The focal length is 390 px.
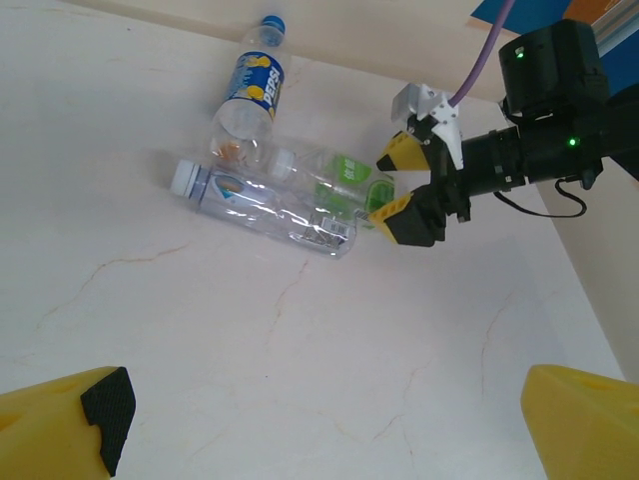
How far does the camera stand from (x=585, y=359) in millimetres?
574

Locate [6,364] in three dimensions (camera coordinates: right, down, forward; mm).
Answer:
(-216, 86, 268)

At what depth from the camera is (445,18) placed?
0.558 m

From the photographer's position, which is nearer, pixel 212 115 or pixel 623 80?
pixel 212 115

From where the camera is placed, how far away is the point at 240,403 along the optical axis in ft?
1.079

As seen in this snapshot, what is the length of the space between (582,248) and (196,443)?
0.728 m

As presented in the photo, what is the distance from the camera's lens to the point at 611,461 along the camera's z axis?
0.216 feet

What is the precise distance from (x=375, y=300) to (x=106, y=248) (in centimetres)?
27.3

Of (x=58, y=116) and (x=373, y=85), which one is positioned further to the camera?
(x=373, y=85)

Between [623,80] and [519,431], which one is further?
[623,80]

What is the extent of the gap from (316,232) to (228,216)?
0.085 metres

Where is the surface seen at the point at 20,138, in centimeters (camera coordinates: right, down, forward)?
(-25.5, -8.6, 33.1)

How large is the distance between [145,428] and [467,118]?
2.191 ft

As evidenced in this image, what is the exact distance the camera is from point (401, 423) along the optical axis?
15.41 inches

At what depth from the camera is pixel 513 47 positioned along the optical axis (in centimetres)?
31.4

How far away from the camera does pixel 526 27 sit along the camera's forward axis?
24.35 inches

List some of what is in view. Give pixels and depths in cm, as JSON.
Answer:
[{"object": "white cap", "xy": [185, 178], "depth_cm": 34.5}]

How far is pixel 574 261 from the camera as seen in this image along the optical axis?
2.396 feet
